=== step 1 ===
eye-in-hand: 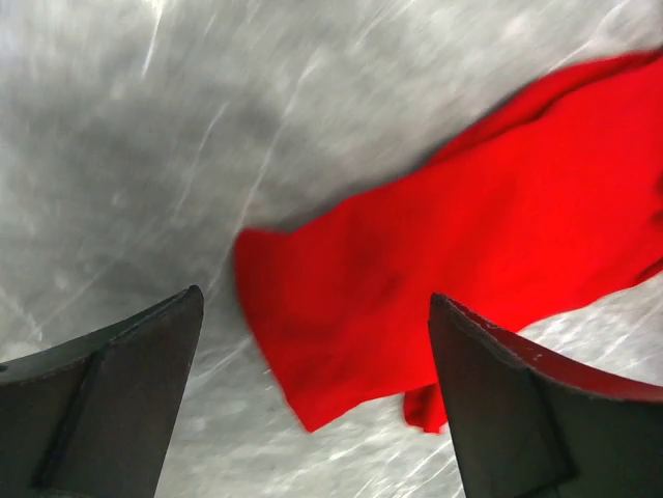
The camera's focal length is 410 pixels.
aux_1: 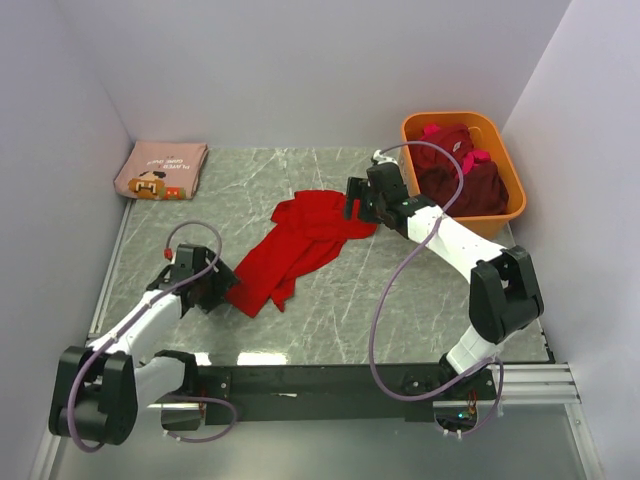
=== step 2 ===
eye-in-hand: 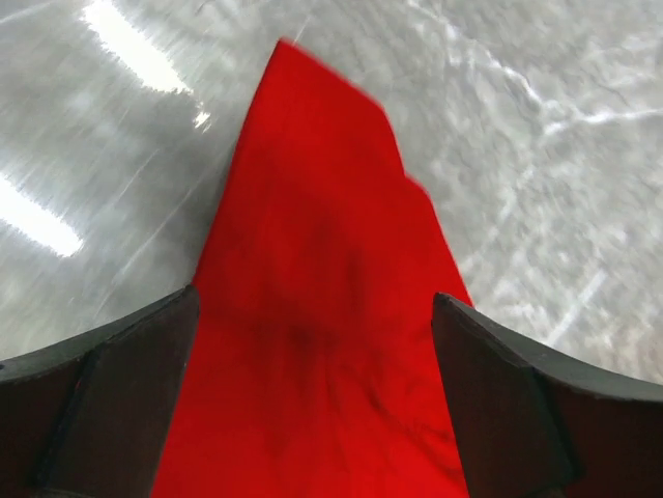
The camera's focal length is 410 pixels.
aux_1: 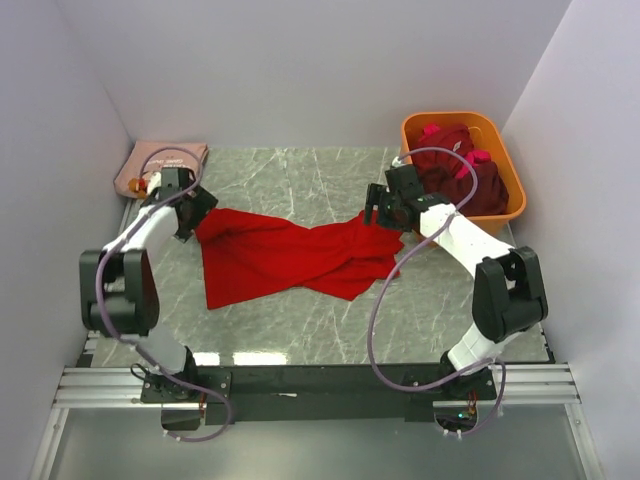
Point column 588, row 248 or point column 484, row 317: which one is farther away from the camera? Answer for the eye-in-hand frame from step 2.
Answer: Point column 588, row 248.
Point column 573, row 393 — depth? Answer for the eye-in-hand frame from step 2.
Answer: 6.3 cm.
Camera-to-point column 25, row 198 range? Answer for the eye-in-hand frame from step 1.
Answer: 11.9 cm.
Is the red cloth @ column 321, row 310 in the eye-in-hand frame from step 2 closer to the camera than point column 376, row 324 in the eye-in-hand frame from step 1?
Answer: No.
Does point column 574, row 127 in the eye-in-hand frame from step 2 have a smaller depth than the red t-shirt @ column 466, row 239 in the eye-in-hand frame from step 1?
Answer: No.
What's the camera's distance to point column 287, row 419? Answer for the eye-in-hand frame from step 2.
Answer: 24.1 cm.
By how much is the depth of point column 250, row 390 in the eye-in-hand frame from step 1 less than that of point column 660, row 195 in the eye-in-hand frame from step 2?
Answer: 13.5 cm.
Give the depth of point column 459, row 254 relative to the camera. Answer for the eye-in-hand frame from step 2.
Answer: 26.6 cm.
